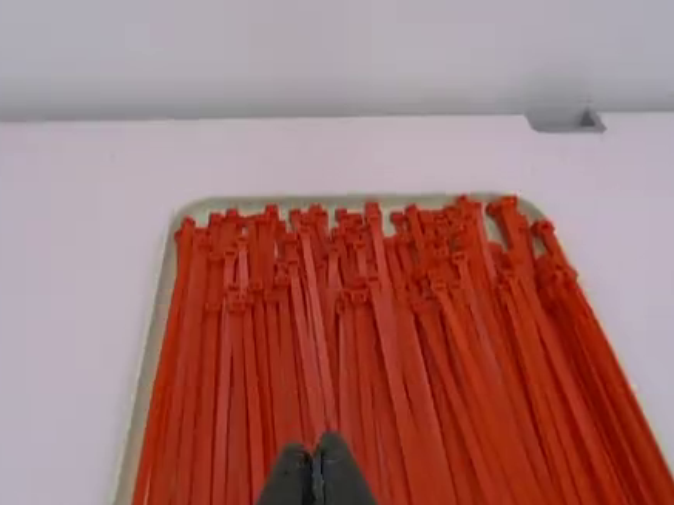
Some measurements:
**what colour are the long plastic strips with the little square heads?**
The strips are red.

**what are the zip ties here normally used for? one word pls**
Fastening

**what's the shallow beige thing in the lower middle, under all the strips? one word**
Tray

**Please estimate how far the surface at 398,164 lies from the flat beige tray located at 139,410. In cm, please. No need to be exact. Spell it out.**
Twenty-eight centimetres

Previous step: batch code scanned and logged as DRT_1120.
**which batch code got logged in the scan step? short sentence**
The logged batch code was DRT_1120.

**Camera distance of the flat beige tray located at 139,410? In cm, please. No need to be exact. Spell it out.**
Thirty-one centimetres

